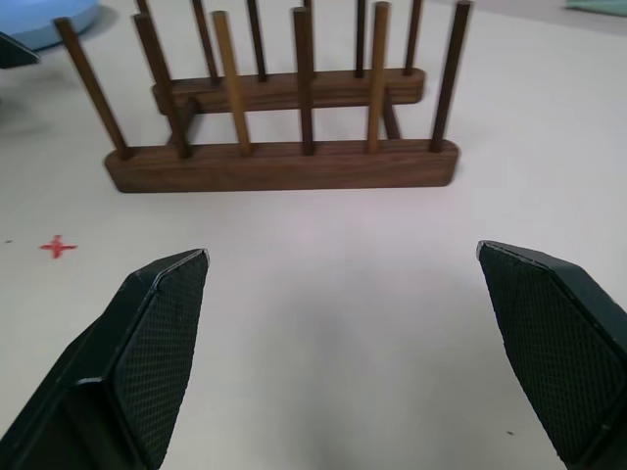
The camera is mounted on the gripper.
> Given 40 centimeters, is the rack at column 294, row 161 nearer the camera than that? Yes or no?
yes
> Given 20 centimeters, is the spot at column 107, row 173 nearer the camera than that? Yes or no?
no
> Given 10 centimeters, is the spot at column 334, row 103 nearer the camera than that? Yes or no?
no
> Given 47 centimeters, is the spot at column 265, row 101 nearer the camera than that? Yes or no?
yes
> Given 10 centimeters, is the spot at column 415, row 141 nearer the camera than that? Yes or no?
no
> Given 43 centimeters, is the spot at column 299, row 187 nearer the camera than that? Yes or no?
yes
